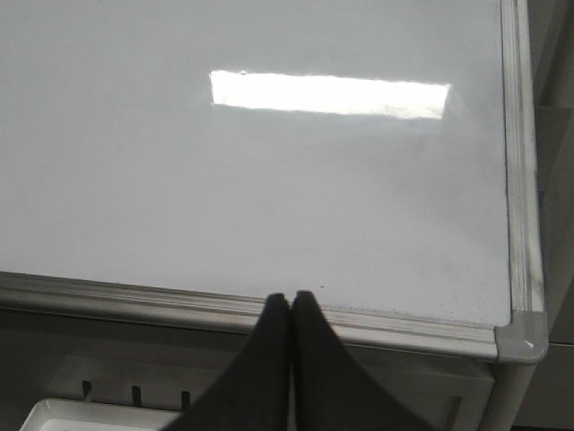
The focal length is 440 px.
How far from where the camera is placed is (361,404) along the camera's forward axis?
0.067 m

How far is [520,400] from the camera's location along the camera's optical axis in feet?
0.974

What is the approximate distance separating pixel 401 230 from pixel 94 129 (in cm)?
21.7

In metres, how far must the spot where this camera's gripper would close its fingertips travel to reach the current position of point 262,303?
0.157

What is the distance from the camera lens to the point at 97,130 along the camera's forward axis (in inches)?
11.82

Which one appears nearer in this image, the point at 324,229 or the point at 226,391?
the point at 226,391

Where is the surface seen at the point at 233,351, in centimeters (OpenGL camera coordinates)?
(-3.7, -9.5, -28.8)

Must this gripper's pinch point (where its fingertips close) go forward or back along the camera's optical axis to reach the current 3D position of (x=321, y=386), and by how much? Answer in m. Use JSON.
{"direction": "back", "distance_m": 0.045}

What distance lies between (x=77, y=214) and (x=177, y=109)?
95 mm

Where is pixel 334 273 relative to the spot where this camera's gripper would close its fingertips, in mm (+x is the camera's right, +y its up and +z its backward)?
(27, -11, -161)

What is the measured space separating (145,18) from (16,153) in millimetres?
130

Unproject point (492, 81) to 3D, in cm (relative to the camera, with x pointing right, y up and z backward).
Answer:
(14.3, 8.8, -31.4)

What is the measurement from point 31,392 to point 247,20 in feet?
1.134

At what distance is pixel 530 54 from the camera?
321 mm

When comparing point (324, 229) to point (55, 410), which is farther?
point (55, 410)

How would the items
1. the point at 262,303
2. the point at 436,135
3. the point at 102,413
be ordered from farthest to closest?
the point at 102,413, the point at 436,135, the point at 262,303

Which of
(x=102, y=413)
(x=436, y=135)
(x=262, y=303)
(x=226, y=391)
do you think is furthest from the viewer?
(x=102, y=413)

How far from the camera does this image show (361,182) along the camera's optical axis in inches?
11.61

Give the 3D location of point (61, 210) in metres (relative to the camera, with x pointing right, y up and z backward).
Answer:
(-0.148, -0.003, -0.286)

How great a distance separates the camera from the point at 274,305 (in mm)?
104

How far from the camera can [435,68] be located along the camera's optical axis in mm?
317

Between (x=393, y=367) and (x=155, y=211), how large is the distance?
182 mm

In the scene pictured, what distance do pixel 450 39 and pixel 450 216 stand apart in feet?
0.436

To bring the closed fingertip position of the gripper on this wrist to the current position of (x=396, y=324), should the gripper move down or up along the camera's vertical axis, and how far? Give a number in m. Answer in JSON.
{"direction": "down", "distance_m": 0.040}

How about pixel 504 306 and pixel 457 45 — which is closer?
pixel 504 306

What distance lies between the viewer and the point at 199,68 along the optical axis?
1.028 feet

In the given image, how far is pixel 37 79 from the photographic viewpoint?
0.309 metres
